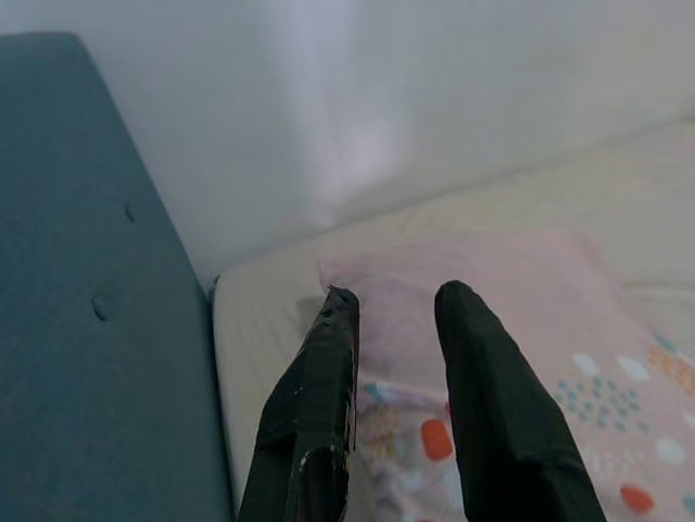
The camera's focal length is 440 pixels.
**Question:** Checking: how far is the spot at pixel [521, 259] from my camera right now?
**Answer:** 535 millimetres

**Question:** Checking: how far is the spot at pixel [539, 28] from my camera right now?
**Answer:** 886 millimetres

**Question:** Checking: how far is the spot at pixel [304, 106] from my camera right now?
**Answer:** 811 millimetres

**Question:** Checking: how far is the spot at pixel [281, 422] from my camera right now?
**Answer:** 65 millimetres

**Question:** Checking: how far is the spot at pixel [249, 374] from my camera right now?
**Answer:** 664 millimetres

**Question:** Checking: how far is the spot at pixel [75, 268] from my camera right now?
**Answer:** 353 millimetres

